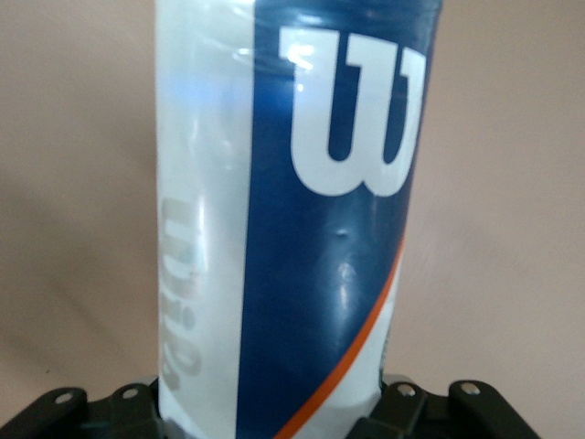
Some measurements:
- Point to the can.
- <302, 210>
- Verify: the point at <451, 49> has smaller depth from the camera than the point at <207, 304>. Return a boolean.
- false
